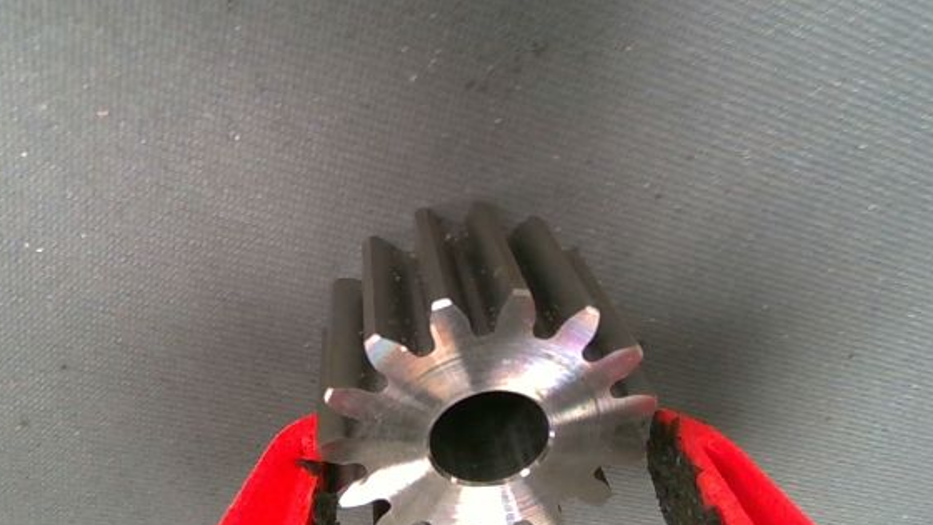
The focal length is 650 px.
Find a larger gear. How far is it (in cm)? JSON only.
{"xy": [515, 347], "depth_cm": 7.4}
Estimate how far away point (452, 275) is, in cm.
7.8
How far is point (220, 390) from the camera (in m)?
0.10
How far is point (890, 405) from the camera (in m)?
0.13
